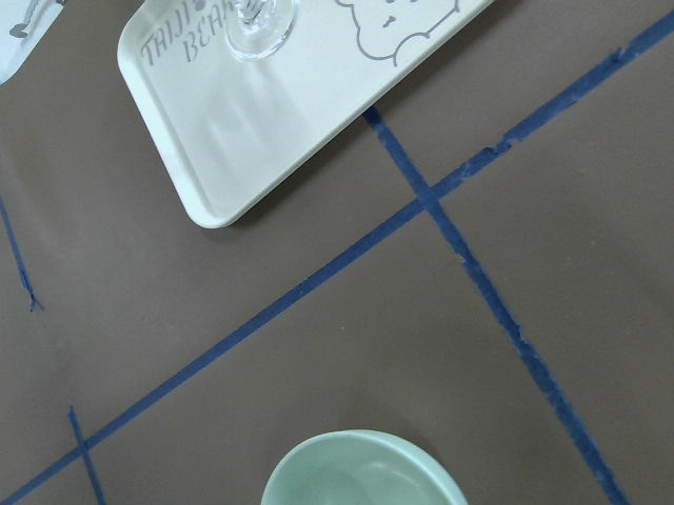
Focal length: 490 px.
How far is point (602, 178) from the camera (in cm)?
27.2
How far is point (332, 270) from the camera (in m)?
0.349
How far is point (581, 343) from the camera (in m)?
0.273
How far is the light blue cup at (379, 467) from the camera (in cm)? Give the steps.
Real size ≈ 9.8 cm
Edge pixels: (276, 467), (441, 467)
Size in the image = 441 - 276 = 165 px
Distance from the camera = focal length * real size / size in the image = 490 * 9.8 / 165 = 29.1 cm
